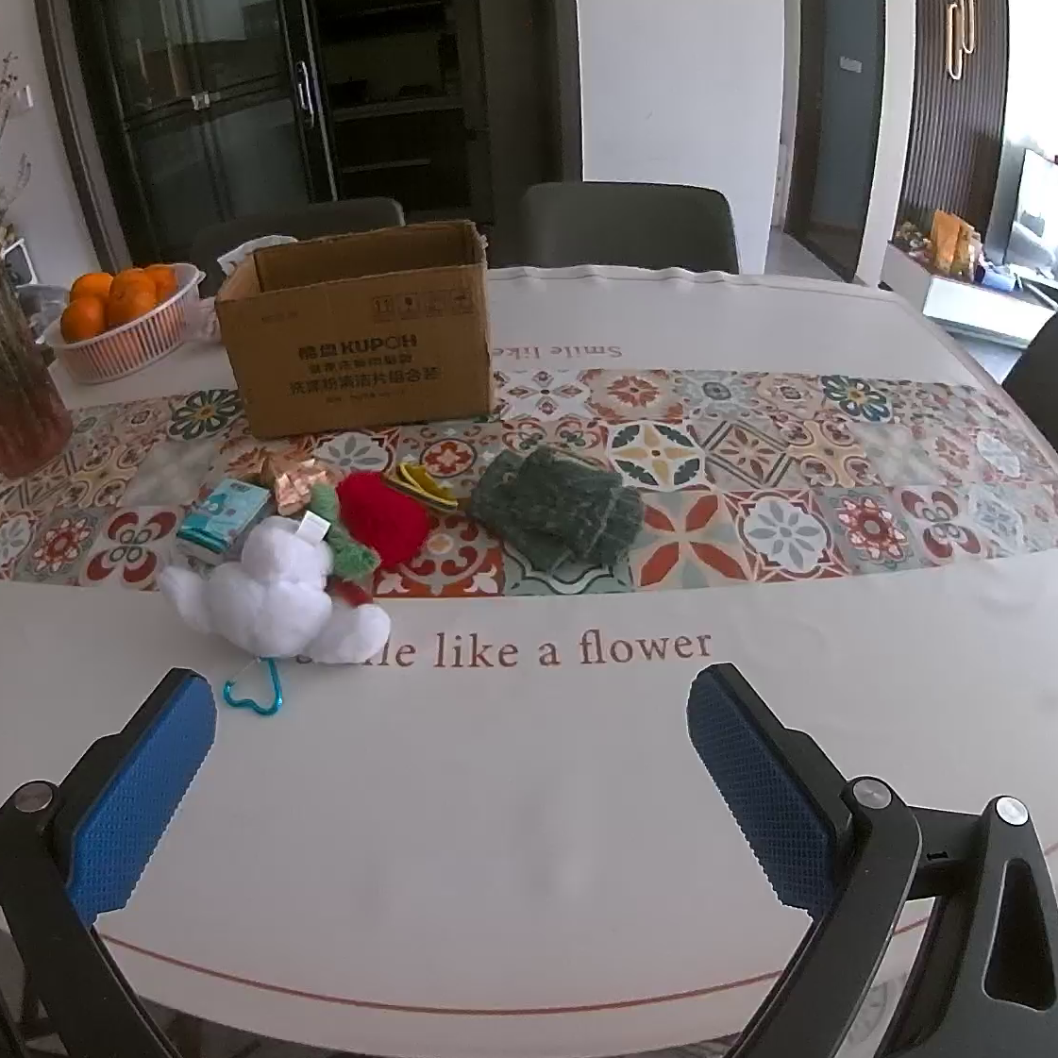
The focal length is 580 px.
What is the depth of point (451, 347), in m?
0.489
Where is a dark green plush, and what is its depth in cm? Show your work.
Location: (559, 507)
Edges: (497, 456), (621, 556)
Size in pixels = √((621 - 497)² + (556 - 456)²) = 159 px
Real size ≈ 12.3 cm
Distance from the camera = focal length · real size / size in pixels = 580 · 12.3 / 159 = 44.9 cm
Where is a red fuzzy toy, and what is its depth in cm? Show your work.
Location: (385, 520)
Edges: (345, 478), (418, 551)
Size in pixels = √((418 - 345)² + (551 - 478)²) = 103 px
Real size ≈ 7.3 cm
Distance from the camera = focal length · real size / size in pixels = 580 · 7.3 / 103 = 41.1 cm
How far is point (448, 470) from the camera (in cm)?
49.8
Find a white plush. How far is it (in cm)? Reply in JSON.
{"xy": [264, 601], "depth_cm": 34.3}
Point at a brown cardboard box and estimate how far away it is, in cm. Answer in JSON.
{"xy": [359, 328], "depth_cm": 47.2}
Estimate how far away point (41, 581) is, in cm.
44.2
